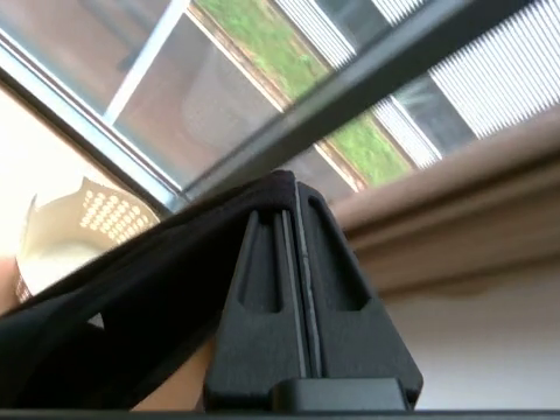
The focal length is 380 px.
> How much farther than the spot at pixel (400,198) is the spot at pixel (169,133) from the camera? Round it.
Approx. 21 inches.
> what depth is the spot at pixel (114,26) at
Round it.
Approx. 39 inches.
> between the spot at pixel (270,93) and the spot at pixel (446,352) which is further from camera
The spot at pixel (270,93).
> What's the distance between the spot at pixel (114,26) and the spot at pixel (446,352)? Round it.
Approx. 44 inches.
> Find the depth of the spot at pixel (8,249). Round it.
Approx. 40 inches.
> Where along the depth axis is the spot at pixel (96,77), counting from the camera? Round it.
Approx. 46 inches.
> The spot at pixel (270,93) from the spot at pixel (8,249), distance? Round it.
Approx. 34 inches.
